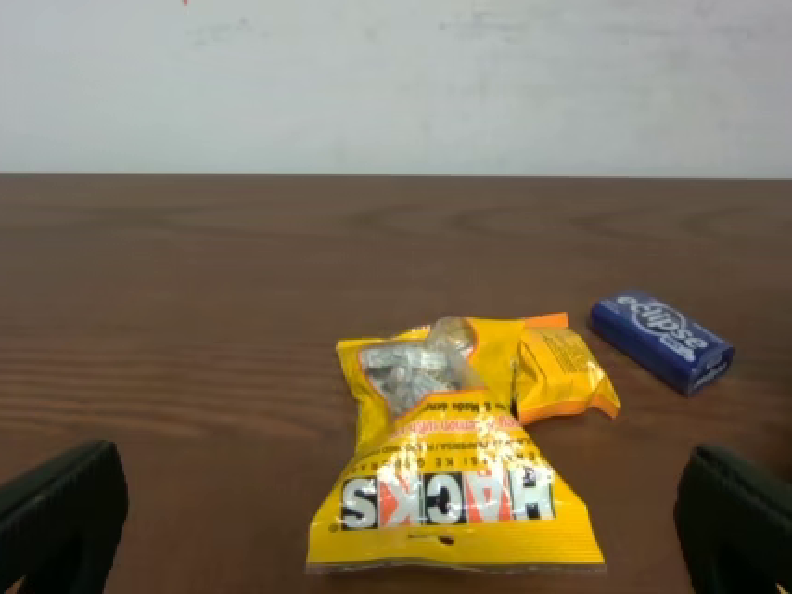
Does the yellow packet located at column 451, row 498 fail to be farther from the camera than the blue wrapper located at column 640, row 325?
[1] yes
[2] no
1
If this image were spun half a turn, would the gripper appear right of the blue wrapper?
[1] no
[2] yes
2
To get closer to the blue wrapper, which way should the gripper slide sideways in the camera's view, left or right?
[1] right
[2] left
1
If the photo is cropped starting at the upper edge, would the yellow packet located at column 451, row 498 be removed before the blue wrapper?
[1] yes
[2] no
2
